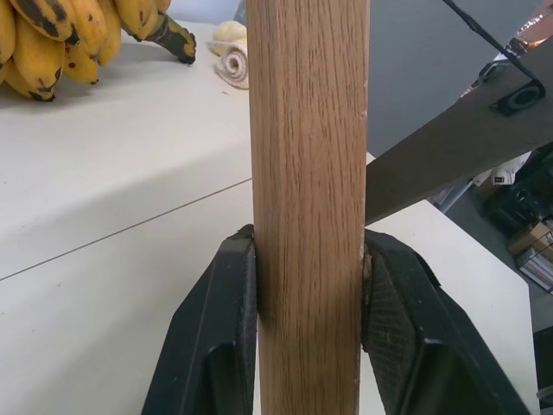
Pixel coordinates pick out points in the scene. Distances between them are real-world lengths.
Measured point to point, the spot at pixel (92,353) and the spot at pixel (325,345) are 0.168 m apart.
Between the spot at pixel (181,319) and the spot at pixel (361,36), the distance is 0.076 m.
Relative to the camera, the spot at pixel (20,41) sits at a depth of 0.271 m.
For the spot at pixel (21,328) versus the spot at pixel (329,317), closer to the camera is the spot at pixel (329,317).
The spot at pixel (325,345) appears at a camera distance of 0.085 m.
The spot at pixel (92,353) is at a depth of 0.195 m.
